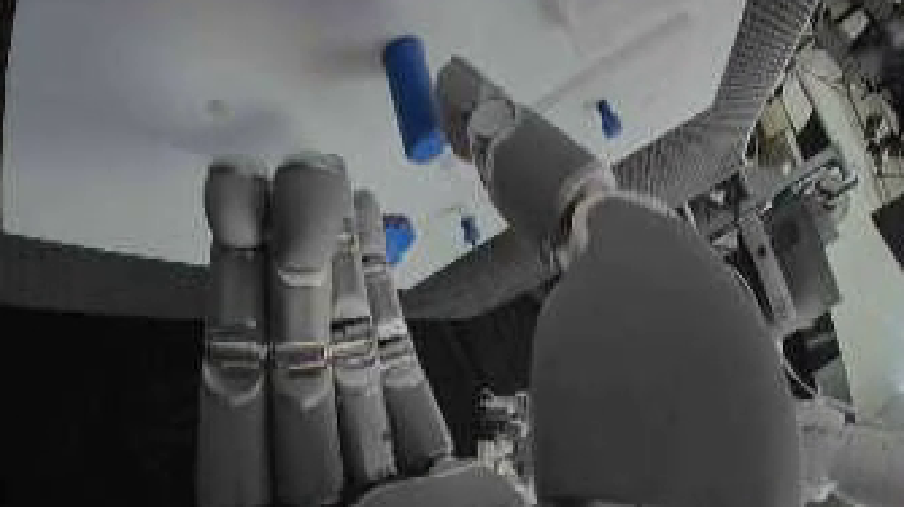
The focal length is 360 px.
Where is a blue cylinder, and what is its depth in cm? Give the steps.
Location: (406, 60)
Endpoints: (399, 37), (427, 161)
Size in pixels = √((427 − 399)² + (161 − 37)²) = 127 px
Actual size ≈ 4.1 cm
Depth = focal length × actual size / size in pixels = 360 × 4.1 / 127 = 11.6 cm
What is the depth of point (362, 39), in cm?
13.1
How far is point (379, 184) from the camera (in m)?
0.226
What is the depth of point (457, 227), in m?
0.337
